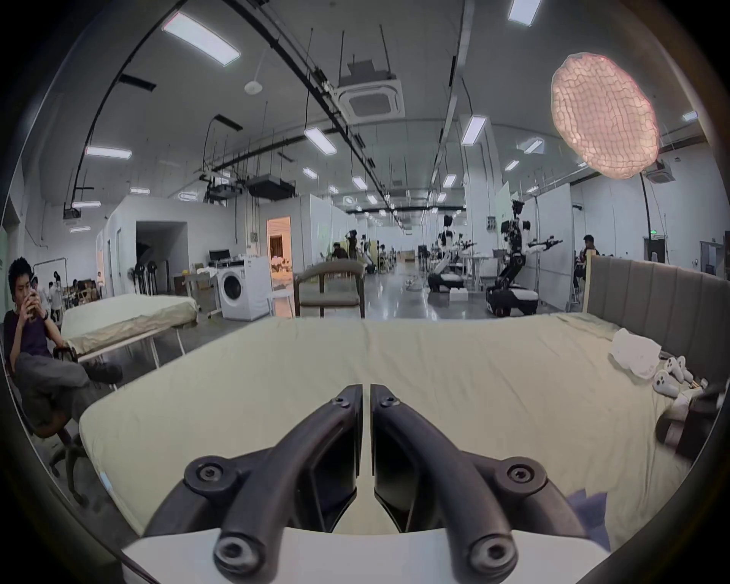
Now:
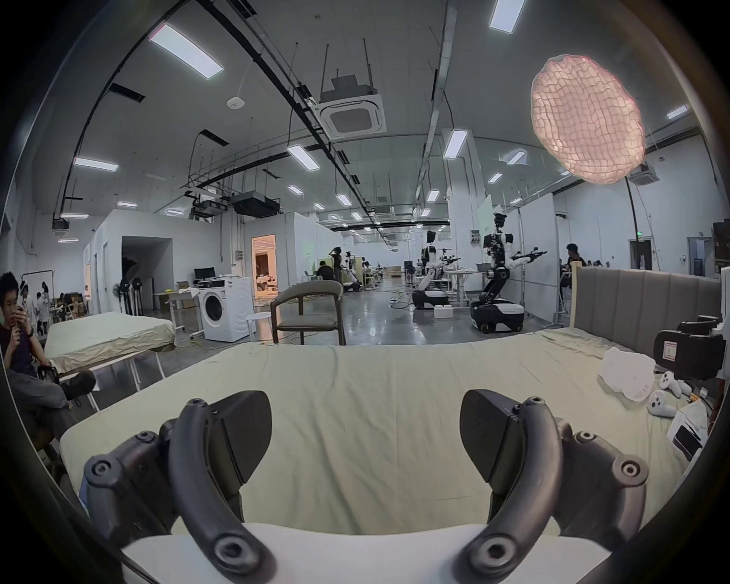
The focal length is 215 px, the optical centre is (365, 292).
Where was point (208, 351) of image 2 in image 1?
[226, 329]
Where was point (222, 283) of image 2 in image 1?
[242, 263]
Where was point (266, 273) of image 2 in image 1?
[280, 255]
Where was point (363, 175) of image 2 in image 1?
[379, 159]
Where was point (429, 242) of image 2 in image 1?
[446, 226]
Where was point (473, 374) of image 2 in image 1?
[497, 345]
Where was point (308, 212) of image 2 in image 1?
[323, 195]
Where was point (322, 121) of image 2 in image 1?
[341, 105]
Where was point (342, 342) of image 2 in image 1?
[364, 318]
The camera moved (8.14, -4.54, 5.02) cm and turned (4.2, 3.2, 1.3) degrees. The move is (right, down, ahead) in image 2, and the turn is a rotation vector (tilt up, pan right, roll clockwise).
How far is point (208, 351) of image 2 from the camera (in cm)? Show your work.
In image 1: (226, 329)
Lens distortion: too large to triangulate
Depth by eye ≈ 208.4 cm
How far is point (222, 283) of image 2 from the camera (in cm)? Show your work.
In image 1: (242, 263)
Lens distortion: too large to triangulate
Depth by eye ≈ 236.0 cm
